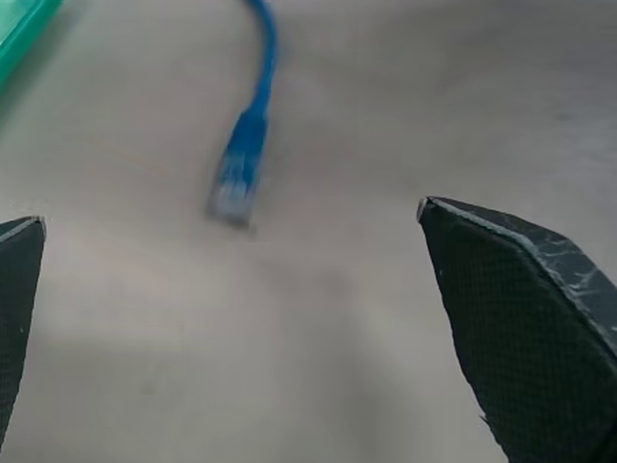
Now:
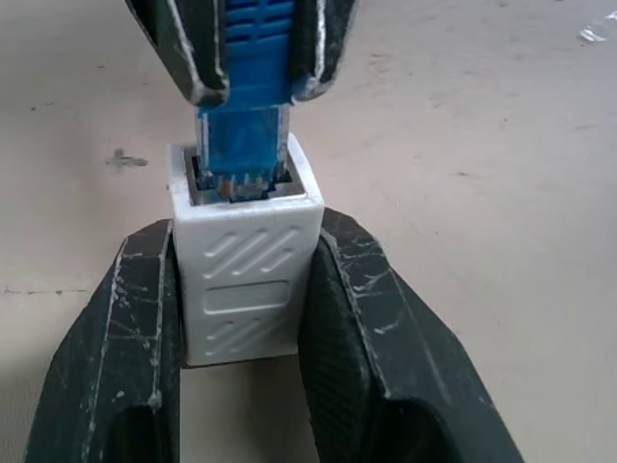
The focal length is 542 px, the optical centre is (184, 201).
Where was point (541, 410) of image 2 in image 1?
out of view
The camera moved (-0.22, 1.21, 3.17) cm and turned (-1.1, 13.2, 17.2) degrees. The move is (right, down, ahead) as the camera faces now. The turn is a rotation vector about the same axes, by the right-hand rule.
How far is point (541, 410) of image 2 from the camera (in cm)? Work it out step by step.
Same point in image 1: out of view, so can't triangulate
Depth by eye ≈ 8.1 cm
